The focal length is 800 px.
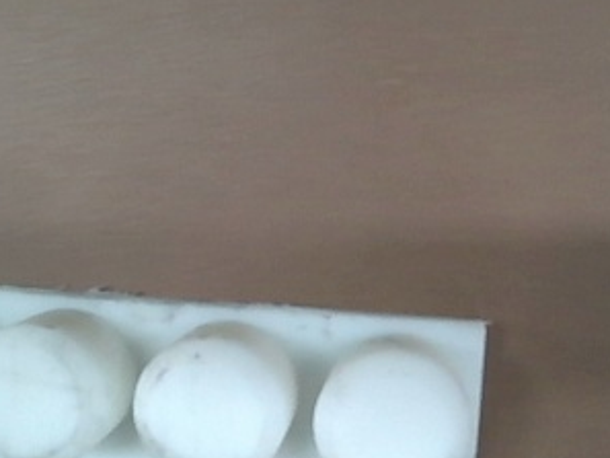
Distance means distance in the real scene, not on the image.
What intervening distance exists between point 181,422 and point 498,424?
0.200ft

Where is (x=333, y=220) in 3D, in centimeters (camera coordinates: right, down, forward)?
(0.6, -0.1, 15.4)

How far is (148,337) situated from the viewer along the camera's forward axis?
153 millimetres

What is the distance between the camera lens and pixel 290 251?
15.5 centimetres

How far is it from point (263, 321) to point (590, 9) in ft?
0.273

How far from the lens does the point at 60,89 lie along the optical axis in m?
0.159

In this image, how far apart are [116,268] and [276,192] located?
3.6 centimetres

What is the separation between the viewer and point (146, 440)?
0.459ft

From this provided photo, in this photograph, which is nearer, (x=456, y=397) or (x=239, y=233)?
(x=456, y=397)

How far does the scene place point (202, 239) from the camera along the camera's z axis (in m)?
0.157

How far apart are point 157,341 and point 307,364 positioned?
29 millimetres

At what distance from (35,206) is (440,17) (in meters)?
0.087

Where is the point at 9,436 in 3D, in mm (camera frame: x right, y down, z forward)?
(-53, 37, 143)

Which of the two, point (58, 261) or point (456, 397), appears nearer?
point (456, 397)

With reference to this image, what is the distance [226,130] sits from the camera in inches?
6.11

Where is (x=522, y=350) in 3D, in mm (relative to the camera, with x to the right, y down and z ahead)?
(42, 23, 150)

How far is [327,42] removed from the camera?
0.152 meters

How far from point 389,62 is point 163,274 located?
6.0 centimetres

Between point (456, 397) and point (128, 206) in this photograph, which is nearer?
point (456, 397)

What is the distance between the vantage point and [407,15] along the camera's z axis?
0.149 meters

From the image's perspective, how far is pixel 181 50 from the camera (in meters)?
0.156
